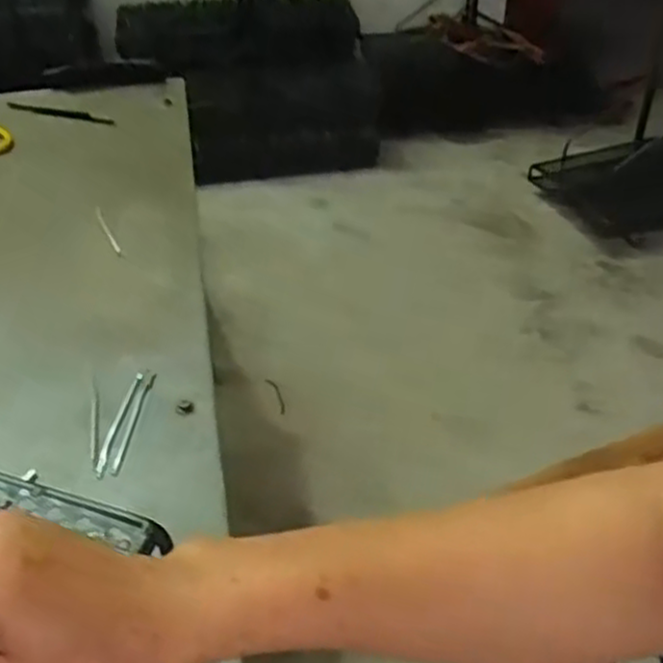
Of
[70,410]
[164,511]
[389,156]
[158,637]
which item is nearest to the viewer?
[158,637]

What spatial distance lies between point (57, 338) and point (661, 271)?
4.629ft

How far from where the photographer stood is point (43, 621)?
26.3 cm

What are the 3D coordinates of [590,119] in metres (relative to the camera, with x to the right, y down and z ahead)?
(0.732, -0.600, 2.201)

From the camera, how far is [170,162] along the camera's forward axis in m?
0.899

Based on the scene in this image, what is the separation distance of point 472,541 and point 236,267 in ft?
4.311

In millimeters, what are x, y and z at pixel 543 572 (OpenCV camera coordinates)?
(89, 101, 330)

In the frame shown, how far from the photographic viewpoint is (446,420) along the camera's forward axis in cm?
145.7

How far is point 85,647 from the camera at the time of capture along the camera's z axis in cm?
26.8

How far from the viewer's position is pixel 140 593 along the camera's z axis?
0.282m

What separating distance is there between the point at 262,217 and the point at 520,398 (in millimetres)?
848

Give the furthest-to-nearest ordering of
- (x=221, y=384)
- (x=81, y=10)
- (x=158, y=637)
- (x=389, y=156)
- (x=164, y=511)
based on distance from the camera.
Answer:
(x=389, y=156), (x=81, y=10), (x=221, y=384), (x=164, y=511), (x=158, y=637)

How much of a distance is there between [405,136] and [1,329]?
174.5 centimetres

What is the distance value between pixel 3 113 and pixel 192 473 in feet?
2.362

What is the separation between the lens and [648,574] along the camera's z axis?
322 mm

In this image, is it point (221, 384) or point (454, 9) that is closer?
point (221, 384)

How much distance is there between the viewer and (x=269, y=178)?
215.6cm

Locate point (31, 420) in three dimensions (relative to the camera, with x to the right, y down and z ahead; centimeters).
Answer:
(-23.2, 6.9, 58.3)

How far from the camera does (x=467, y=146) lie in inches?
88.41

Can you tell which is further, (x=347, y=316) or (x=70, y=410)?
(x=347, y=316)

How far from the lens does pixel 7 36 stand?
1.734 metres

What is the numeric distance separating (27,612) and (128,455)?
0.301 metres

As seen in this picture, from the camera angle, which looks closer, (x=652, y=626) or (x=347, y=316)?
(x=652, y=626)
